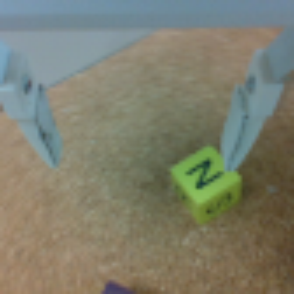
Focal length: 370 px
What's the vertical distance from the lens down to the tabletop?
roughly 10 inches

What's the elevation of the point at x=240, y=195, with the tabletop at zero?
roughly 0 inches

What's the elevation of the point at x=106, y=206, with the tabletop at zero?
roughly 0 inches

